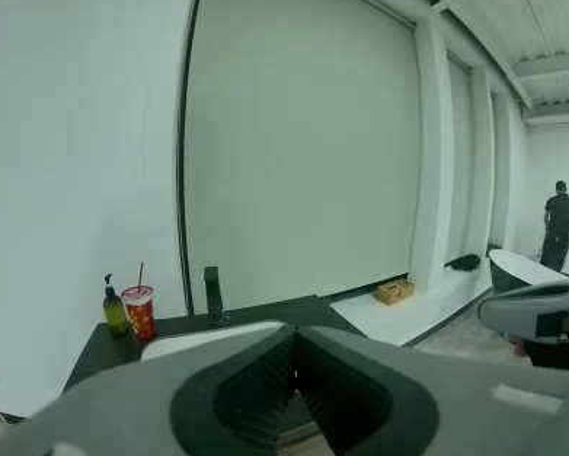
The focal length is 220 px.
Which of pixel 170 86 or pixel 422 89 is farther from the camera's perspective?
pixel 422 89

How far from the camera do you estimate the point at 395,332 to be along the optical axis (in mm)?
1235

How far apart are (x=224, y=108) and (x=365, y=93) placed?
79.3cm

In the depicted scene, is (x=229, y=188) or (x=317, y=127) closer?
(x=229, y=188)

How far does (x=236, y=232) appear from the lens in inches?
36.47

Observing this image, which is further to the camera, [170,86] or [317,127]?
[317,127]

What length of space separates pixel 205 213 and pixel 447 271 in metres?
2.049

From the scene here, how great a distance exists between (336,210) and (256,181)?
45.0 cm

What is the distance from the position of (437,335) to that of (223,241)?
1.775 metres

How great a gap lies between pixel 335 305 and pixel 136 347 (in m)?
1.087

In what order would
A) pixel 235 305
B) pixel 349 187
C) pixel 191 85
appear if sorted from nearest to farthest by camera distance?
pixel 191 85 < pixel 235 305 < pixel 349 187

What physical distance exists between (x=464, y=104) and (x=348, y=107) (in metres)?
1.524

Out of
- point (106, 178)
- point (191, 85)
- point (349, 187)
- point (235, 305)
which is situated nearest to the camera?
point (106, 178)

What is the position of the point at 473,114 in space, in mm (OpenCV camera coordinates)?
(1878, -1119, 1598)

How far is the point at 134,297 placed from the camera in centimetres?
51.3

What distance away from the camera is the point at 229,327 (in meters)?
0.636

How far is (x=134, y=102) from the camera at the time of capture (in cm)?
56.1

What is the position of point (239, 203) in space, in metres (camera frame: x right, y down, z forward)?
(-0.191, -0.105, 0.910)

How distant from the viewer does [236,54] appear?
2.559ft

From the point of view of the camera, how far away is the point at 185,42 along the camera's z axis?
2.052 feet

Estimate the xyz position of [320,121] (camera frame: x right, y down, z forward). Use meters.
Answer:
(0.176, -0.518, 0.989)

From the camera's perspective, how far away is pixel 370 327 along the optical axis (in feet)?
3.713

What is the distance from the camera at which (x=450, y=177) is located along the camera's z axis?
128.2 cm
